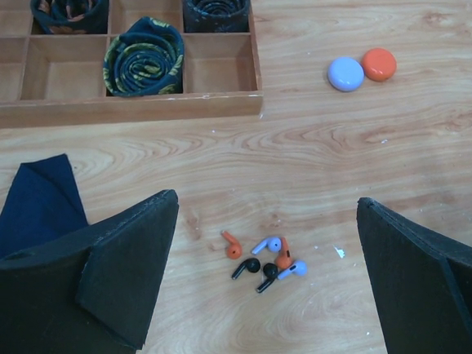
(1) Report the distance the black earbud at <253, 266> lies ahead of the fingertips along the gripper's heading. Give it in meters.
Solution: 0.050m
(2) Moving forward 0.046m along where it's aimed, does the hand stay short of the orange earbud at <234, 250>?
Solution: Yes
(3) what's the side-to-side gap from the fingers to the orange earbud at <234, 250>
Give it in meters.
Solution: 0.034m left
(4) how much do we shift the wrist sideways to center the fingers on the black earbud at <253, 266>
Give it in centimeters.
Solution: 1.4cm left
